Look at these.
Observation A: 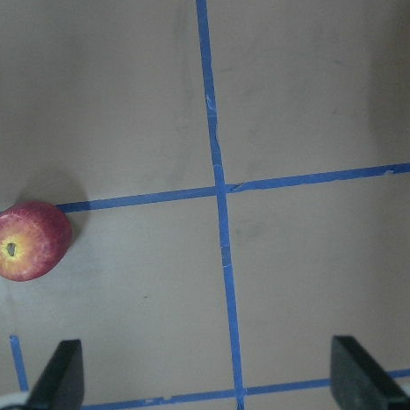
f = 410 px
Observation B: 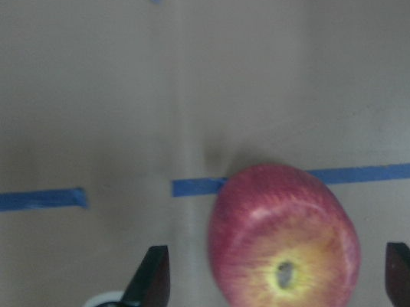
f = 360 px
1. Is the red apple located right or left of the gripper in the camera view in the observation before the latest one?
Left
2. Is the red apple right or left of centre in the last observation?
Right
